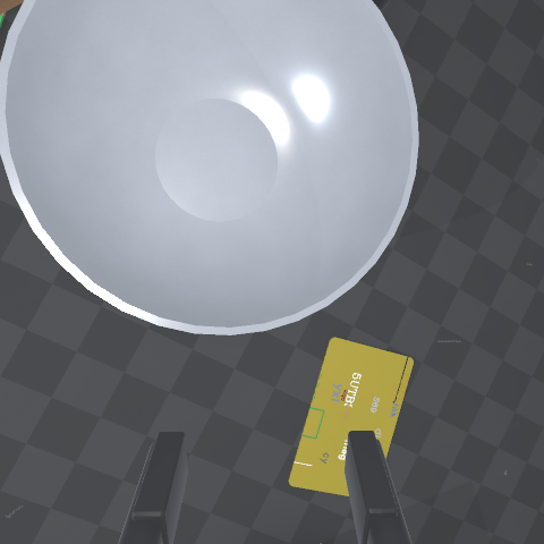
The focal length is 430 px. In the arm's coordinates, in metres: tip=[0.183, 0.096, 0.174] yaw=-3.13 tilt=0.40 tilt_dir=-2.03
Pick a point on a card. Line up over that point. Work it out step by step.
Card: pixel (347, 405)
Where the gripper would land: (220, 337)
Gap right in the picture ~ 0.072 m
Gap up in the picture ~ -0.041 m
Picture right, in the arm's axes = (cos(yaw), sin(yaw)) = (cos(-3.13), sin(-3.13)) = (-1.000, -0.012)
Picture up, in the arm's axes = (-sin(yaw), cos(yaw)) = (0.012, -1.000)
Move = gap right * picture right + gap up * picture up = 0.072 * (-1.000, -0.012) + (-0.041) * (0.012, -1.000) = (-0.072, 0.040) m
Goal = tip + move = (0.183, 0.096) + (-0.072, 0.040) = (0.111, 0.136) m
Length of the move = sqrt((-0.072)**2 + 0.040**2) = 0.082 m
Lined up before moving (within 0.02 m)? 0.082 >= 0.02, so no
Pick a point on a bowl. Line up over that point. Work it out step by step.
Bowl: pixel (209, 151)
Where the gripper would land: (220, 337)
Gap right in the picture ~ -0.006 m
Gap up in the picture ~ 0.095 m
Picture right, in the arm's axes = (cos(yaw), sin(yaw)) = (cos(-3.13), sin(-3.13)) = (-1.000, -0.012)
Picture up, in the arm's axes = (-sin(yaw), cos(yaw)) = (0.012, -1.000)
Move = gap right * picture right + gap up * picture up = -0.006 * (-1.000, -0.012) + 0.095 * (0.012, -1.000) = (0.007, -0.095) m
Goal = tip + move = (0.183, 0.096) + (0.007, -0.095) = (0.190, 0.001) m
Length of the move = sqrt(0.007**2 + (-0.095)**2) = 0.095 m
Lined up before moving (within 0.02 m)? 0.095 >= 0.02, so no
